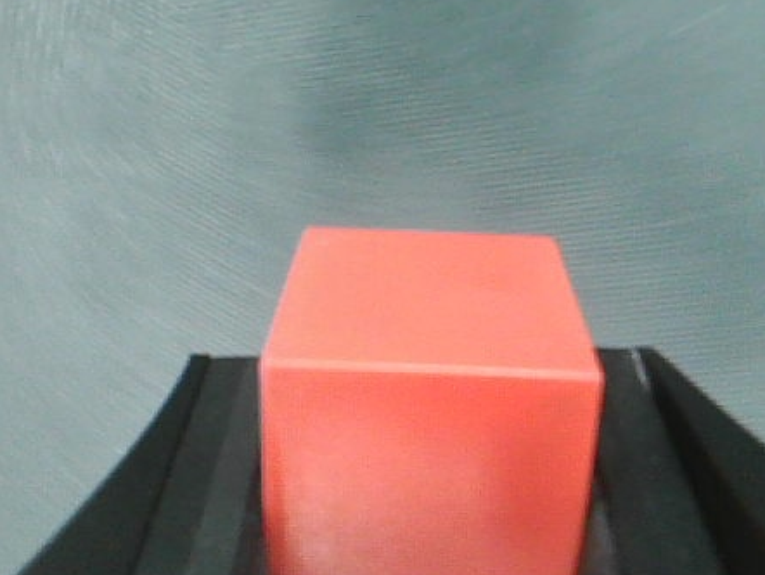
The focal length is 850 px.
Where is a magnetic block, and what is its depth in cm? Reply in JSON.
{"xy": [433, 380], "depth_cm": 8.9}
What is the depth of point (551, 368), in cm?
8.9
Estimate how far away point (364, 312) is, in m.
0.099
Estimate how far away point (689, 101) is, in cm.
18.9
